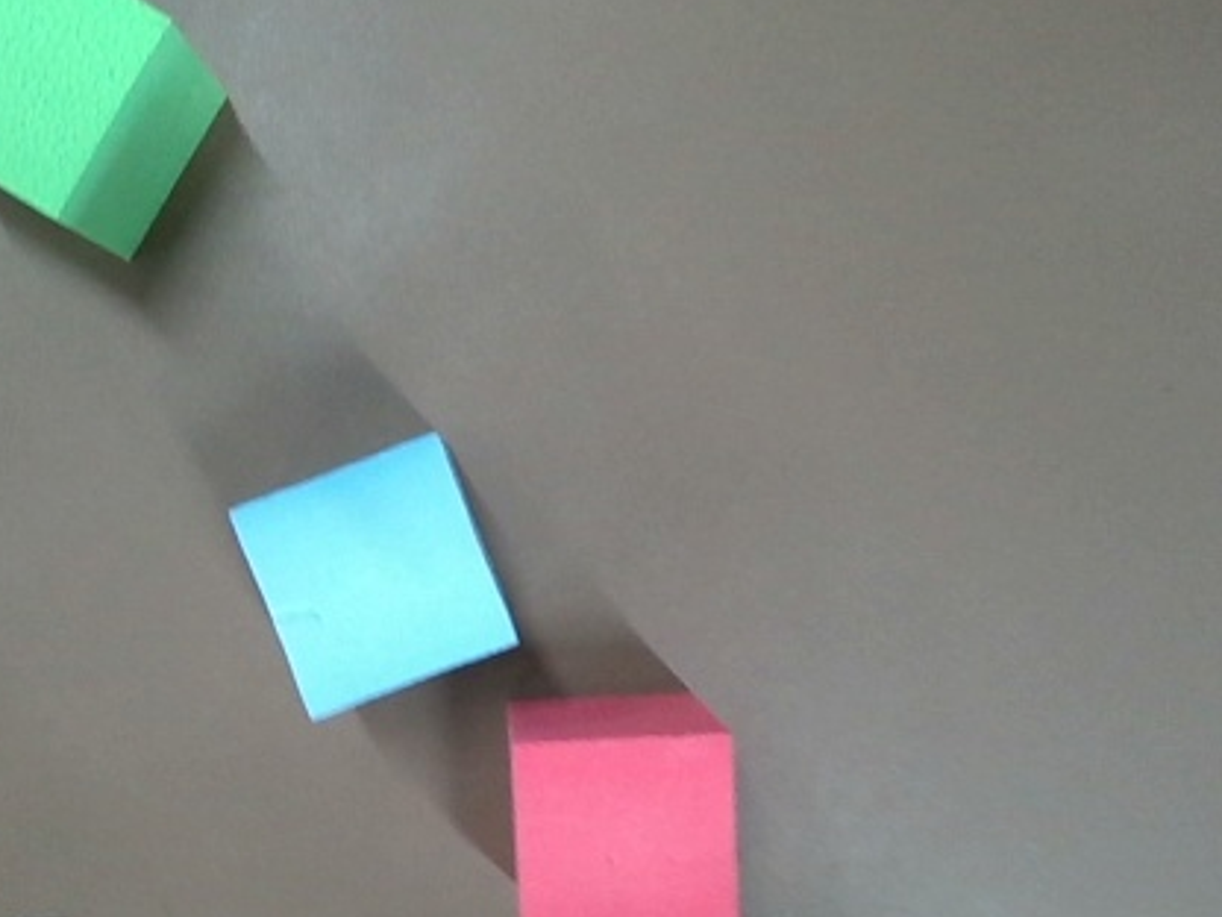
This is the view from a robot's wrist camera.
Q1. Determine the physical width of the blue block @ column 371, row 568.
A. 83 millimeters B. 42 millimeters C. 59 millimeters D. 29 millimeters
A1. C.

